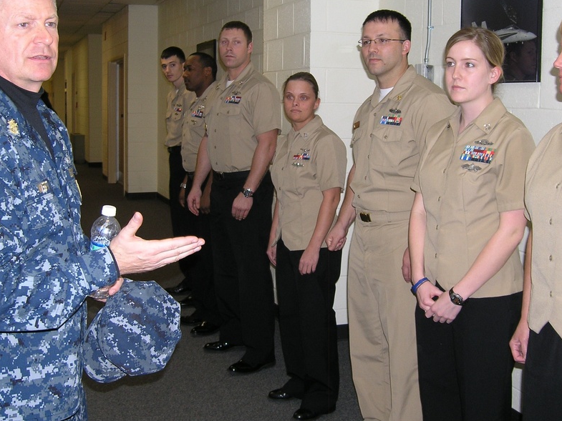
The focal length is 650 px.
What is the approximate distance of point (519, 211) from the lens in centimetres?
209

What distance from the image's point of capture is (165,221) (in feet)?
27.0

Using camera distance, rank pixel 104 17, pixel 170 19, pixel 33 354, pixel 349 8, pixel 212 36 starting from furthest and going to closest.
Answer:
1. pixel 104 17
2. pixel 170 19
3. pixel 212 36
4. pixel 349 8
5. pixel 33 354

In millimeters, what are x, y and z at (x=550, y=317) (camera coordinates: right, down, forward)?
(754, 299, 1819)

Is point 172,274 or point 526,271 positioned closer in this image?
point 526,271

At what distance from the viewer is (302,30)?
3.88 meters

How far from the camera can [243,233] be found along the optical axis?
366 centimetres

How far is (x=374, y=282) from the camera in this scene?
2.66 metres

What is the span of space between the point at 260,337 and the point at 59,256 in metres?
2.46

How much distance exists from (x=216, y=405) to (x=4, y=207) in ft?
7.19

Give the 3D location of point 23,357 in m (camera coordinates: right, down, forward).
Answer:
(-0.54, 0.31, 1.36)

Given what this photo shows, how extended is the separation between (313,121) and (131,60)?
717 cm

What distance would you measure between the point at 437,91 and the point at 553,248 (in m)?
1.05

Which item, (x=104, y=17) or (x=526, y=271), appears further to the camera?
(x=104, y=17)

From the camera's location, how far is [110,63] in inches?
441

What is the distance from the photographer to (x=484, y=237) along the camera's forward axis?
84.9 inches

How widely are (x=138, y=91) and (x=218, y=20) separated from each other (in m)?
3.41

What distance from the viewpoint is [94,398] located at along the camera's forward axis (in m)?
3.31

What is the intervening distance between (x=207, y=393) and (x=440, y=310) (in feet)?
5.25

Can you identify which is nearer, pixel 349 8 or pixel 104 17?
pixel 349 8

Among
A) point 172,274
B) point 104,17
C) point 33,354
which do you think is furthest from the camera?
point 104,17

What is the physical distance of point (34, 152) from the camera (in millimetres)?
1369

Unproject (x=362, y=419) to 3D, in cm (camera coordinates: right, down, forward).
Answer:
(37, 96, 299)
